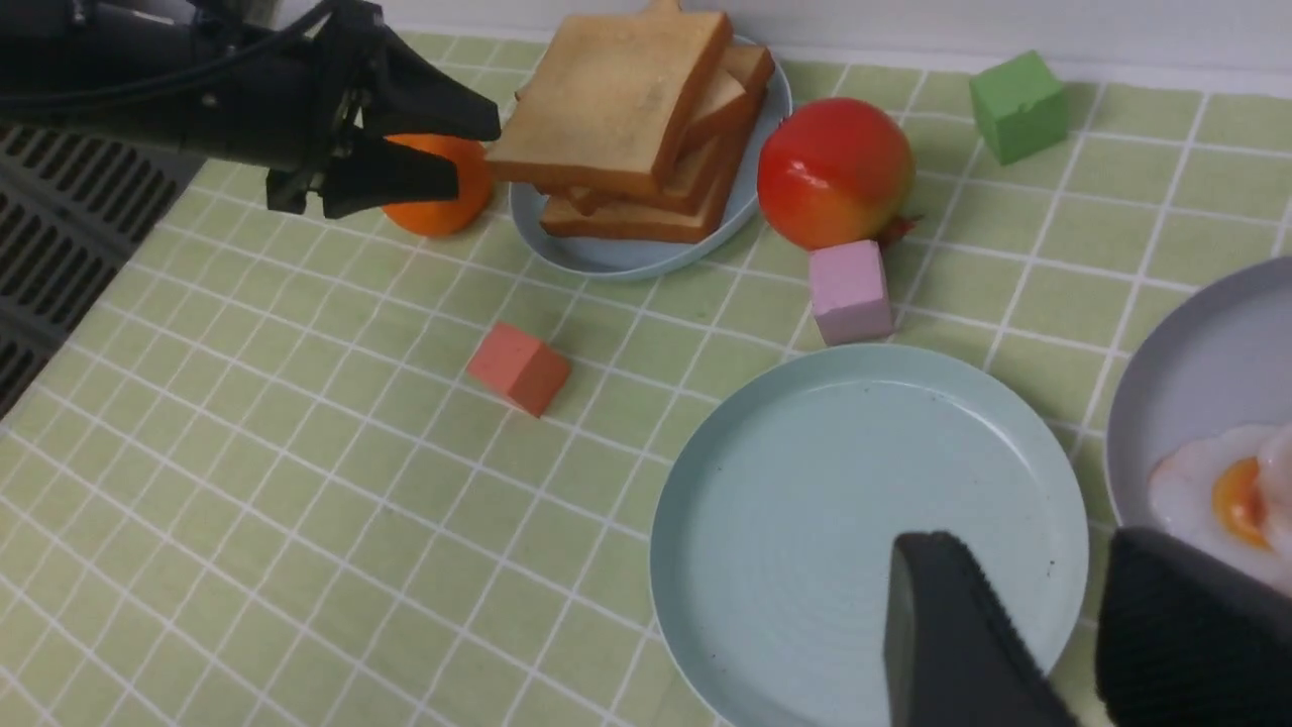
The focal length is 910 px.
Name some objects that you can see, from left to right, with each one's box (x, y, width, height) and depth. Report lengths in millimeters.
- orange cube: [467, 323, 104, 94]; 492 mm
- bread slice: [487, 0, 246, 196]; 511 mm
- light blue plate: [510, 64, 282, 217]; 553 mm
- bread slice: [540, 115, 217, 128]; 538 mm
- bread slice: [557, 44, 217, 171]; 531 mm
- light blue plate: [650, 344, 438, 383]; 426 mm
- pink cube: [810, 240, 83, 106]; 430 mm
- green cube: [970, 50, 99, 116]; 448 mm
- gray plate: [1105, 257, 187, 270]; 384 mm
- fried egg: [1149, 425, 143, 171]; 354 mm

